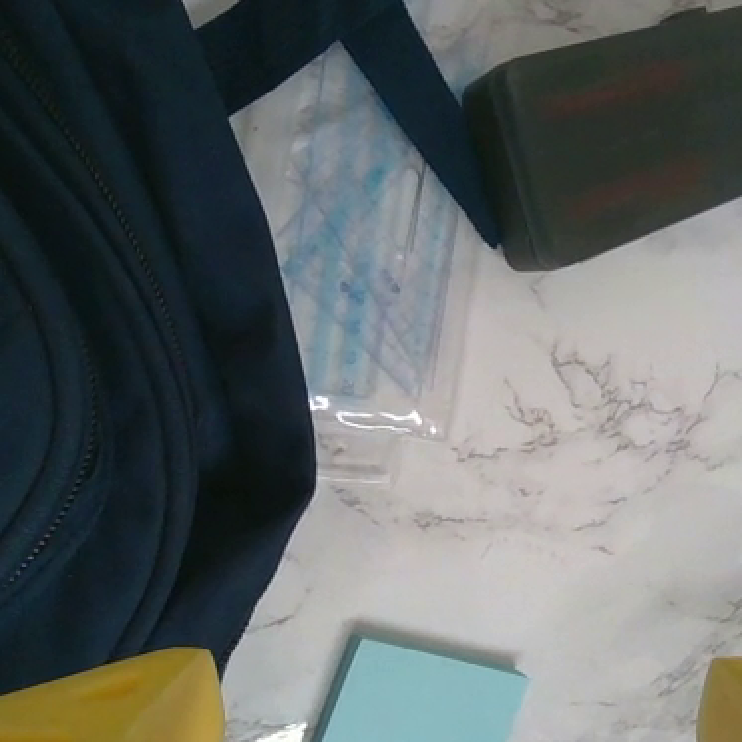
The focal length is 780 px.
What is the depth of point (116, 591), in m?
0.155
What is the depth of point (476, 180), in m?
0.267
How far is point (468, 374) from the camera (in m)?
0.284
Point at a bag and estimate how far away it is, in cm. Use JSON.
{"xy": [70, 466], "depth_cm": 14.0}
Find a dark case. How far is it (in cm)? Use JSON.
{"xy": [613, 138], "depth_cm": 26.7}
